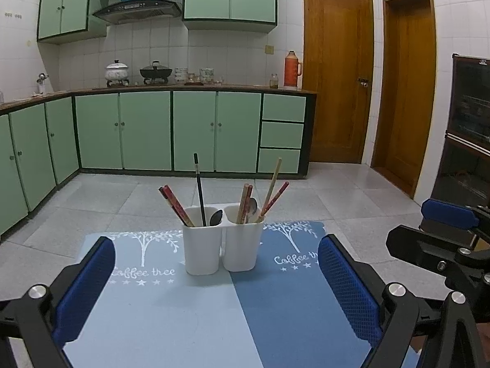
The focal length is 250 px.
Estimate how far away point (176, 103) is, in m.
2.004
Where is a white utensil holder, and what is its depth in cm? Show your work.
Location: (201, 242)
Opposite edges: (183, 240), (221, 240)
Apparent size = 221 - 183 = 38 px
Physical size ≈ 6.9 cm
Depth = focal length * physical size / apparent size = 250 * 6.9 / 38 = 45.4 cm
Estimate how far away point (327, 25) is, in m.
2.215
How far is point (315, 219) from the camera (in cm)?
159.9
